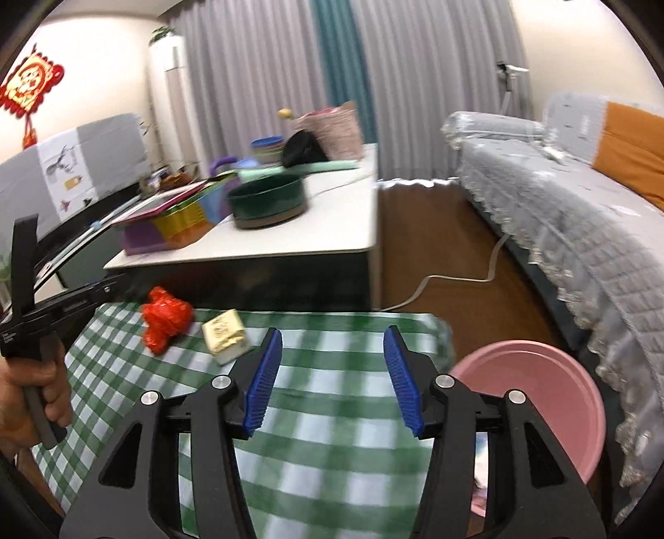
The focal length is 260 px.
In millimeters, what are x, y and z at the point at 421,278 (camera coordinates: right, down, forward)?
(323, 22, 877)

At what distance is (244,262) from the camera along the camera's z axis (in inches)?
12.95

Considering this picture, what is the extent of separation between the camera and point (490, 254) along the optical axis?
3.011ft

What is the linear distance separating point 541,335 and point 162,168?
241.8 cm

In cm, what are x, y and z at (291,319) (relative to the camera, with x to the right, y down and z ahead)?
(-5.6, 6.6, 34.7)

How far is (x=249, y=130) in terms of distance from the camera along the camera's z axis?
6.101 feet

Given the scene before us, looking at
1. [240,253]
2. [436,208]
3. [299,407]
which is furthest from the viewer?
[436,208]

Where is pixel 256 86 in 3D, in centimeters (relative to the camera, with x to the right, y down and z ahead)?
(-62.8, -154.2, 163.8)

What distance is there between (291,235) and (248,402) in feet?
0.97

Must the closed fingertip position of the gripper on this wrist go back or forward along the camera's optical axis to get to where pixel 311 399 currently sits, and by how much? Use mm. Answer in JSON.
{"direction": "forward", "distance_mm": 115}

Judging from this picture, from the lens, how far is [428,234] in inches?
44.99

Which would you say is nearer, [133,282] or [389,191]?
[133,282]

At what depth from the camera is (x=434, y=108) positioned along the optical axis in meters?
1.57

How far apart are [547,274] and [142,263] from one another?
3.238ft

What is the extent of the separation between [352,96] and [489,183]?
126.9 cm

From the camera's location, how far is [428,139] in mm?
1722

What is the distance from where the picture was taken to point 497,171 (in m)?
0.83

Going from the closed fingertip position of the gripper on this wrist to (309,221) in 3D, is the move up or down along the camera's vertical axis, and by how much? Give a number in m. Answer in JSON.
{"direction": "up", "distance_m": 0.114}

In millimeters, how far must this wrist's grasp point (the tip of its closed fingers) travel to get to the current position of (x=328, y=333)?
194

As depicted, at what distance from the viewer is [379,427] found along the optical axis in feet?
0.68

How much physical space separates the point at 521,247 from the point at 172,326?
1.00 meters

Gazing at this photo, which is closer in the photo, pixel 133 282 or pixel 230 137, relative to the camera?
pixel 133 282

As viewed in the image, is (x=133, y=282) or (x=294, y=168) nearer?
(x=133, y=282)

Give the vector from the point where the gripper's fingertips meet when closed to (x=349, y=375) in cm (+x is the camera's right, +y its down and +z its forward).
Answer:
(1.8, 7.7, 13.5)

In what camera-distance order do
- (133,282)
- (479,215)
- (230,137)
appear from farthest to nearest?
(230,137) > (479,215) > (133,282)

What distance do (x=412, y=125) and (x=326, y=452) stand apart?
2.10 meters

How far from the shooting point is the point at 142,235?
387 mm
